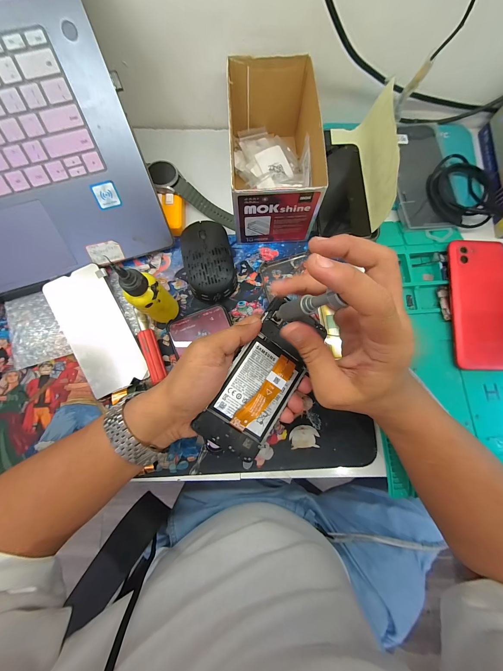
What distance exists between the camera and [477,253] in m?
0.314

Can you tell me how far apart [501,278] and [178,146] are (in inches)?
18.68

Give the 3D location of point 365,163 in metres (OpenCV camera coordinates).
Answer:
(0.148, -0.225, 0.324)

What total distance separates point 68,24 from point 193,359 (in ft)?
1.053

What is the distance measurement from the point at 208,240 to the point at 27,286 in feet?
0.760

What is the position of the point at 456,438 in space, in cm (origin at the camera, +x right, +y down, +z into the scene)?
(17.7, 8.9, 21.5)

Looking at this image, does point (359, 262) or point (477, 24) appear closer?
point (359, 262)

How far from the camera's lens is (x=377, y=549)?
1.399ft

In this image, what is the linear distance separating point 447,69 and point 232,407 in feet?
1.630

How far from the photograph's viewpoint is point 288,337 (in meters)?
0.199

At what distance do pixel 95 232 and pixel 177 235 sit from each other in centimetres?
9.5

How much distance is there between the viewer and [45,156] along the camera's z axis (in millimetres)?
257

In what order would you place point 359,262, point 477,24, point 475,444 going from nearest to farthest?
point 359,262, point 475,444, point 477,24

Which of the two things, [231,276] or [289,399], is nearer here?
[289,399]

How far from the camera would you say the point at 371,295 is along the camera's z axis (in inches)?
5.57

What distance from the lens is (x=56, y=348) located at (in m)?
0.297

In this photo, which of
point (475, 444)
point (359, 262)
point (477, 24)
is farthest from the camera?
point (477, 24)

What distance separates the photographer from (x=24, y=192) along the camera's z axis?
26.5 centimetres

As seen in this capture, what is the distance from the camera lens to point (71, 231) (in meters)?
0.292

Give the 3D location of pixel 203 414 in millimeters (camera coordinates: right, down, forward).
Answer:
(-44, 73, 229)

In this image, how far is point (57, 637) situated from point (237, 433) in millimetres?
211

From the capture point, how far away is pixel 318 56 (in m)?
0.311
